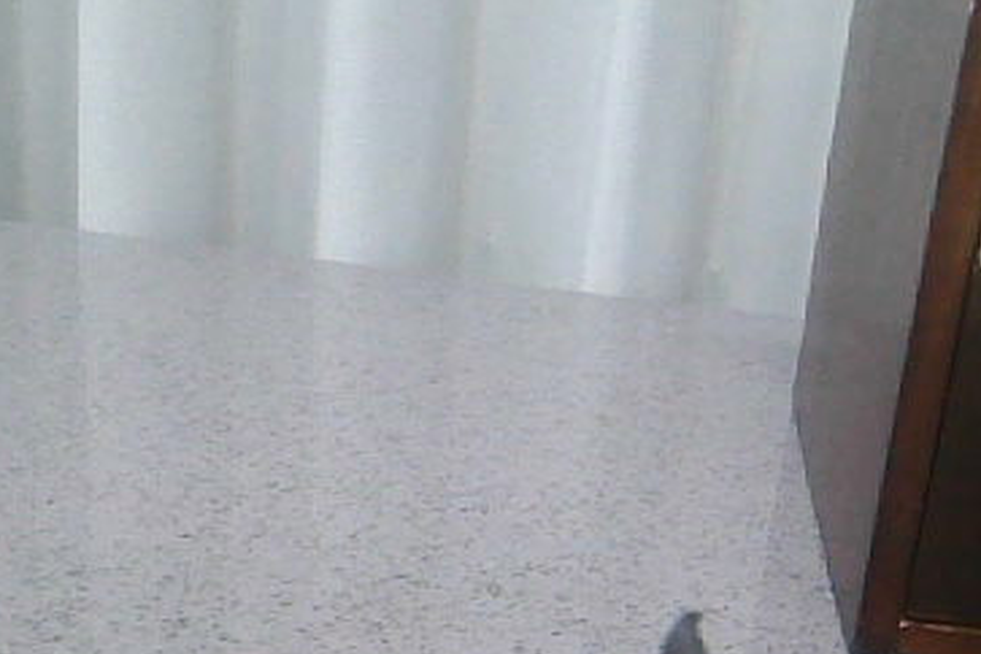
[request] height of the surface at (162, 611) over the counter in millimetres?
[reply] 0 mm
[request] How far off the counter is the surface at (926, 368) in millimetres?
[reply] 87 mm
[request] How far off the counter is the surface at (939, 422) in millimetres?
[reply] 73 mm
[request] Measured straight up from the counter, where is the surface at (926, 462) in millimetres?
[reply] 61 mm
